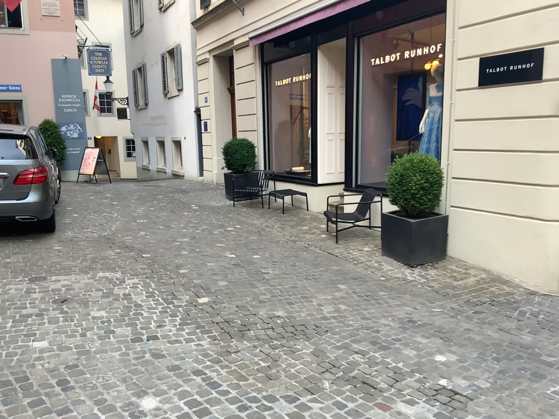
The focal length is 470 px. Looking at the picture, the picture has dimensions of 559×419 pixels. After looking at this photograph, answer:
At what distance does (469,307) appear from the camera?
15.8ft

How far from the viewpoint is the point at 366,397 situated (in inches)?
112

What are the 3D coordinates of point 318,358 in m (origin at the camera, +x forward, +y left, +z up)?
(3.35, -0.32, -1.07)

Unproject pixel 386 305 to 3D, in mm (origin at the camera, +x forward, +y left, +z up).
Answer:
(4664, -1117, -958)

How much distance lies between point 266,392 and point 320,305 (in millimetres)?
1790

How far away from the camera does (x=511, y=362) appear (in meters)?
3.53

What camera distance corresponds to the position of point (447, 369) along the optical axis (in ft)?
10.9

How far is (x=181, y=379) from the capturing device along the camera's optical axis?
289cm

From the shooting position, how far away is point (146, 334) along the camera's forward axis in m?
3.56

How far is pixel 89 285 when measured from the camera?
15.1ft

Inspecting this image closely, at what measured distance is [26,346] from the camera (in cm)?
319

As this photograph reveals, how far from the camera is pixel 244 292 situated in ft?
15.5

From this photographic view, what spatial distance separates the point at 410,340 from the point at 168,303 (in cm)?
214

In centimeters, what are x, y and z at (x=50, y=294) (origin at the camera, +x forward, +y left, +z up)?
(430, 207, -78)
